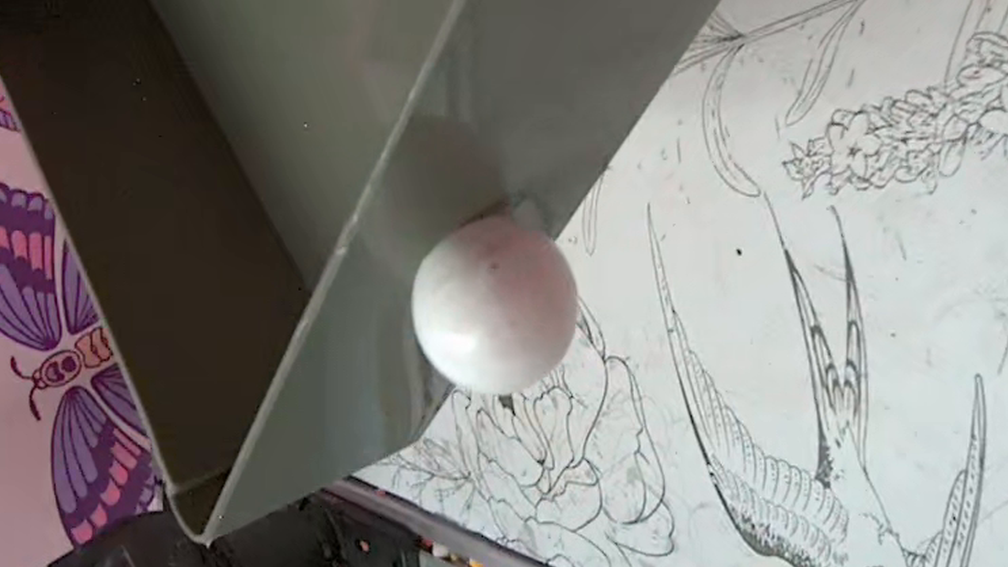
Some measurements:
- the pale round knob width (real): 2.7 cm
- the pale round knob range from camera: 14.6 cm
